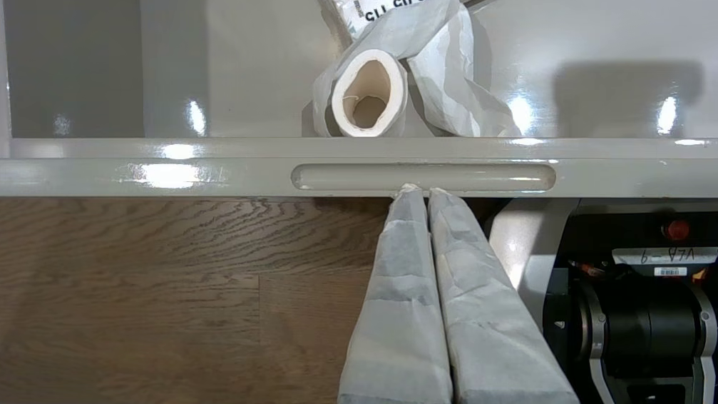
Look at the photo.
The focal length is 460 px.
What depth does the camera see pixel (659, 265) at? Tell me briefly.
Somewhere near 21.9 in.

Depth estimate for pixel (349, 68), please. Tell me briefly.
Maybe 13.0 in.

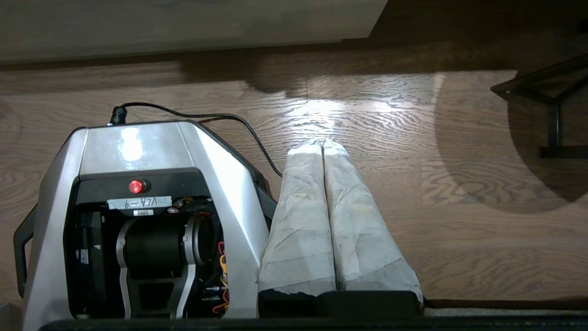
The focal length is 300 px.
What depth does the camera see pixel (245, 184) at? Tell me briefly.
Somewhere near 22.5 in.

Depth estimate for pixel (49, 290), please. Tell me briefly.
Maybe 22.6 in.

